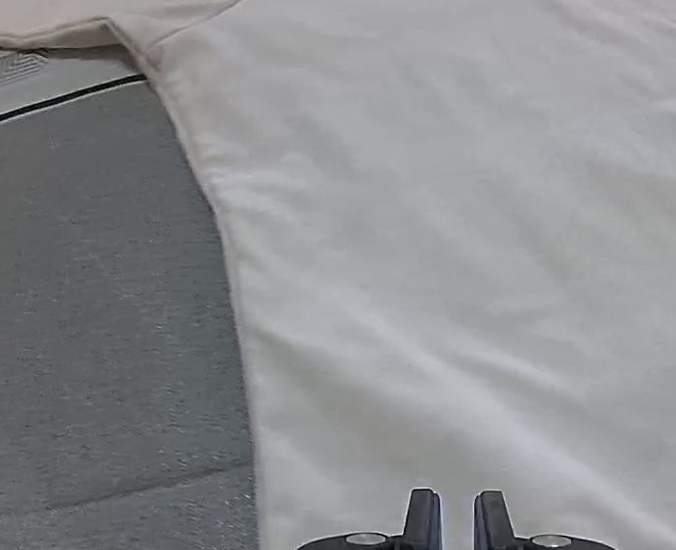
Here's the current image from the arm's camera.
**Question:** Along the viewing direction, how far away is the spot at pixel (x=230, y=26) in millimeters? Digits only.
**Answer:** 352

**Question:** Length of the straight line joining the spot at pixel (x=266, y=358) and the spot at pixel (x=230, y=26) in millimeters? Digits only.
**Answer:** 182

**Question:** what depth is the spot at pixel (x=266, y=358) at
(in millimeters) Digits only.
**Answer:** 266

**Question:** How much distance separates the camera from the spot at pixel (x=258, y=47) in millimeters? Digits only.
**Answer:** 344

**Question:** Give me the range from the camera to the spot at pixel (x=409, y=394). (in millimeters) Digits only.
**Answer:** 255

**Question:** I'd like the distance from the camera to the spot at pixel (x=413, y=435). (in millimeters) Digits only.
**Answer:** 248

